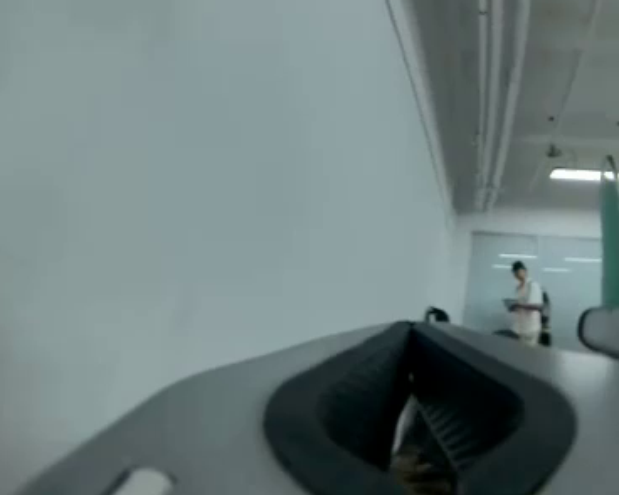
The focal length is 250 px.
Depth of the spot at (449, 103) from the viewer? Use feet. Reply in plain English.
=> It's roughly 7.6ft from the lens.
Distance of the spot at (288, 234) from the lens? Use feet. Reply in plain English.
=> 1.6ft from the camera.
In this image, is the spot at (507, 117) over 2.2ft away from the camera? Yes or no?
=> Yes
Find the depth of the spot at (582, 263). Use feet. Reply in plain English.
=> Around 7.5ft.
